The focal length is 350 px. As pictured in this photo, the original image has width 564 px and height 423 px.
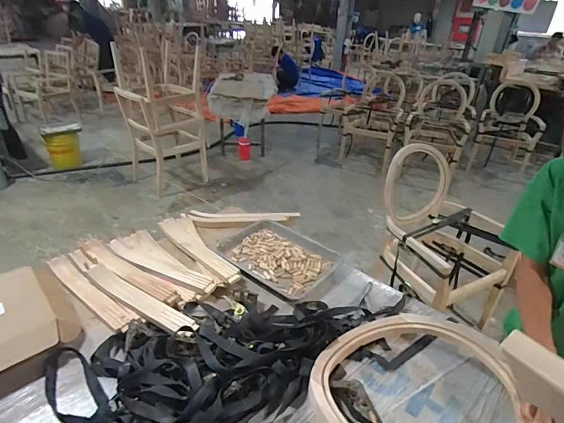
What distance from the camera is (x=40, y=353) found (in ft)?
2.77

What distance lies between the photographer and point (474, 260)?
2032mm

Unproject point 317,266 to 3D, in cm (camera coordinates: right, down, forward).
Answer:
(12.0, 19.0, 121.4)

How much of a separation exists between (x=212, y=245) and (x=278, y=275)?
27.2 cm

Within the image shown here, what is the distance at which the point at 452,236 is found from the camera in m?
2.08

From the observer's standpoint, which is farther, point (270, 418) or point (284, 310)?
point (284, 310)

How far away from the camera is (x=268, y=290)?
1.14m

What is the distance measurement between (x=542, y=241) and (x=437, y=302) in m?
0.81

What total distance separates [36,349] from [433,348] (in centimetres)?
99.0

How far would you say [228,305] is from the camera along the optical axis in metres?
1.03

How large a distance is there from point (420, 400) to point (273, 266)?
22.86 inches

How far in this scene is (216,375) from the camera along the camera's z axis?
796mm

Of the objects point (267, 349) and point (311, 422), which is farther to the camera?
point (267, 349)

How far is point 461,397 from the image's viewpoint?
0.83 metres

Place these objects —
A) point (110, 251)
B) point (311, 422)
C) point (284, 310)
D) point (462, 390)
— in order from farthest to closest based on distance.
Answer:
point (110, 251) → point (284, 310) → point (462, 390) → point (311, 422)

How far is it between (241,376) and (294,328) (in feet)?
0.60

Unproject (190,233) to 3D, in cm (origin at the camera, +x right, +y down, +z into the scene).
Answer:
(-34.1, 8.2, 131.5)

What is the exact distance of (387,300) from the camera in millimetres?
1091

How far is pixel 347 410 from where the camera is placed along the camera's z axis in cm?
79.6

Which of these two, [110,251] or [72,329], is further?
[110,251]

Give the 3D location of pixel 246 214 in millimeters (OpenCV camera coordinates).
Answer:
(-146, 14, 1471)

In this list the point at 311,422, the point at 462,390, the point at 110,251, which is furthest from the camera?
the point at 110,251

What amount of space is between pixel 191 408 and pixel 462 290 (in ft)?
4.88
